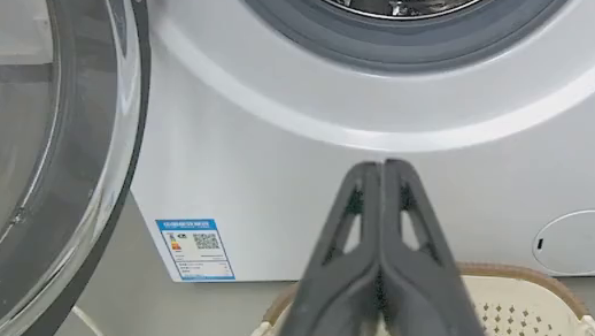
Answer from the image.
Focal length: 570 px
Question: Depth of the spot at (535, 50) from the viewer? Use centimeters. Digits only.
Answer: 47.2

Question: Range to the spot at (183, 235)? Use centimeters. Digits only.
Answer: 67.7

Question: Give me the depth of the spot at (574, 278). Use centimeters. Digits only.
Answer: 67.4

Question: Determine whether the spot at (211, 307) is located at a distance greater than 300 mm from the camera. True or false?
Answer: True.

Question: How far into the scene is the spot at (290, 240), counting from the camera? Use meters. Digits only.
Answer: 0.659

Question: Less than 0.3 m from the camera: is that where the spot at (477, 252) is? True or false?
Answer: False.

